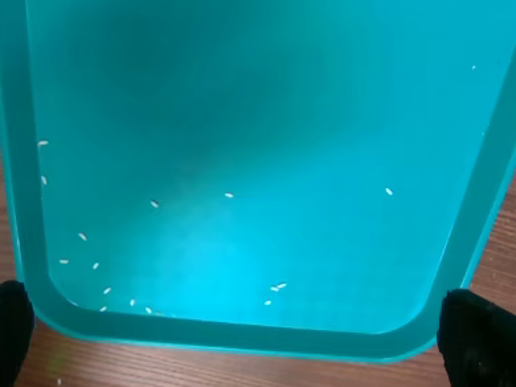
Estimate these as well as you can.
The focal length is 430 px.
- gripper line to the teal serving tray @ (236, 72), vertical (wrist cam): up by 0.006 m
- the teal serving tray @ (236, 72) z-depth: 0.246 m
